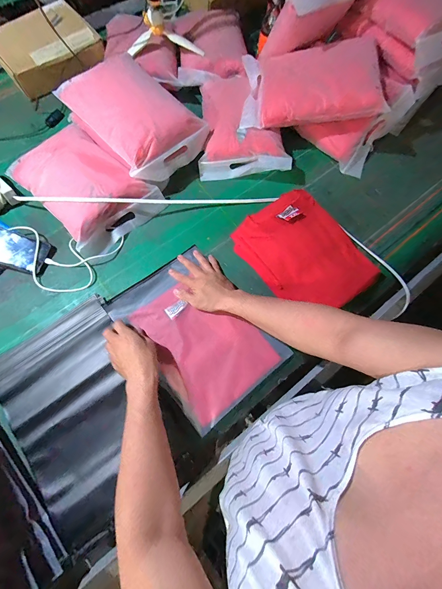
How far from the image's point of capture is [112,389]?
0.558 m

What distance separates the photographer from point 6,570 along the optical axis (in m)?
0.388

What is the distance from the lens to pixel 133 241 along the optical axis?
0.663 m

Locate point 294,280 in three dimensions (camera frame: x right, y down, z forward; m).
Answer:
(0.162, -0.030, 0.596)

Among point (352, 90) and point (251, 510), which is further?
point (352, 90)

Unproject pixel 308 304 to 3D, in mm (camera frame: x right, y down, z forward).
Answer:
(154, 18, 474)

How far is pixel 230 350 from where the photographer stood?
57.5cm

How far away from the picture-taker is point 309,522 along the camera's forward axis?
225mm

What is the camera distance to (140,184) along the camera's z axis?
24.85 inches

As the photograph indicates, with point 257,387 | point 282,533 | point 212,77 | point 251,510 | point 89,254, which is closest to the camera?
point 282,533

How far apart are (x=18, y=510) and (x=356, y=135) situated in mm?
1061

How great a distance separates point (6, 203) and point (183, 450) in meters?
0.689

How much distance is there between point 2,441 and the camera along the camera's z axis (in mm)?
503

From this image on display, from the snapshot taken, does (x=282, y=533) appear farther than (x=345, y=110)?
No

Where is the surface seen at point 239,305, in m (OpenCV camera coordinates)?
(0.038, 0.021, 0.540)

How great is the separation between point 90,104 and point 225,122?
0.314 meters

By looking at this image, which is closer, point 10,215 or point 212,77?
point 10,215

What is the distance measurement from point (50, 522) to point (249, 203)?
774mm

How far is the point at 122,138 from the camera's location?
1.985ft

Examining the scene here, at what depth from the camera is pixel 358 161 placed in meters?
0.741

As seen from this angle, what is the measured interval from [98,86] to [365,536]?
83.9 centimetres

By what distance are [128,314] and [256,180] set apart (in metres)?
0.471

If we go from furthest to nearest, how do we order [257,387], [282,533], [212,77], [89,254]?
[212,77]
[89,254]
[257,387]
[282,533]
